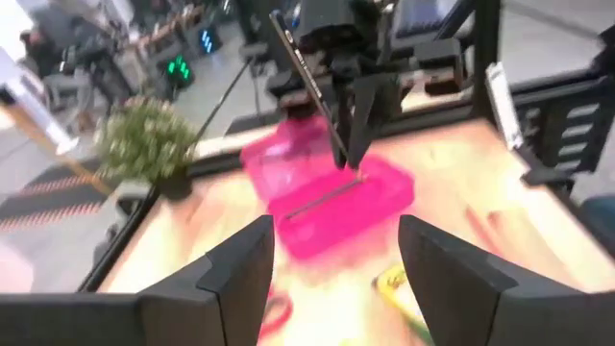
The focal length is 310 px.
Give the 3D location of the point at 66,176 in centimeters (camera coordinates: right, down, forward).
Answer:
(-274.5, 0.5, 347.4)

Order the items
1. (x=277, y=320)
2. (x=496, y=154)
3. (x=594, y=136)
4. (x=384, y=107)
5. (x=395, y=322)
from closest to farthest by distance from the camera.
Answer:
(x=384, y=107) < (x=395, y=322) < (x=277, y=320) < (x=496, y=154) < (x=594, y=136)

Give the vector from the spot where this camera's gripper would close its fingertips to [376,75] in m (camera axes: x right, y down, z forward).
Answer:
(0.044, -0.102, 0.146)

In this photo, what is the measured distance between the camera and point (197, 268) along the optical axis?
0.068 meters

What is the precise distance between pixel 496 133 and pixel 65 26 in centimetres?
450.0

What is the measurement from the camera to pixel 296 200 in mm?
536

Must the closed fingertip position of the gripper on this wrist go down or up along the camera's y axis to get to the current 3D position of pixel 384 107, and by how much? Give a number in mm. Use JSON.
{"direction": "up", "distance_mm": 80}

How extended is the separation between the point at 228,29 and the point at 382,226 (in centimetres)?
568.7

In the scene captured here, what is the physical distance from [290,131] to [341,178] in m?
0.135

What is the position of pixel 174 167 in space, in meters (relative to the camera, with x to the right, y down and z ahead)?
(-0.251, -0.015, 0.575)

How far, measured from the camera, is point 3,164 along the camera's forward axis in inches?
154.33

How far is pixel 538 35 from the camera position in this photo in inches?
109.08

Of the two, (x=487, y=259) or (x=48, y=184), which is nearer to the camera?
(x=487, y=259)

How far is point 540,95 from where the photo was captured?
58.3 cm

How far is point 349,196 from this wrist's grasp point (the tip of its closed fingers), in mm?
408

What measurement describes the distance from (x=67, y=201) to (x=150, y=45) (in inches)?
91.75

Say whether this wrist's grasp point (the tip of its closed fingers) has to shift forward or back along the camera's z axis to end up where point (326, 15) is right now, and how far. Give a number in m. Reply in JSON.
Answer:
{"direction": "forward", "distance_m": 0.129}

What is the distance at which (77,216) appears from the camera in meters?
2.667

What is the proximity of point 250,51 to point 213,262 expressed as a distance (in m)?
1.116

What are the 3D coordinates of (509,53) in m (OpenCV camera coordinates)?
(1.712, -1.050, 2.637)

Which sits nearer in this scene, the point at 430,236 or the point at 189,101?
the point at 430,236

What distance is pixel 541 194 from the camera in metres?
0.428

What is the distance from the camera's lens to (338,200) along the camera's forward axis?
51.6 cm

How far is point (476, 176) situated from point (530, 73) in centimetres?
236.7

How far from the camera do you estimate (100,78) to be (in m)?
3.786

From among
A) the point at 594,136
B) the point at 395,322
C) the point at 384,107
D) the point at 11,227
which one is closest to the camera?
the point at 384,107

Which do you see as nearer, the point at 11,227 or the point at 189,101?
the point at 11,227
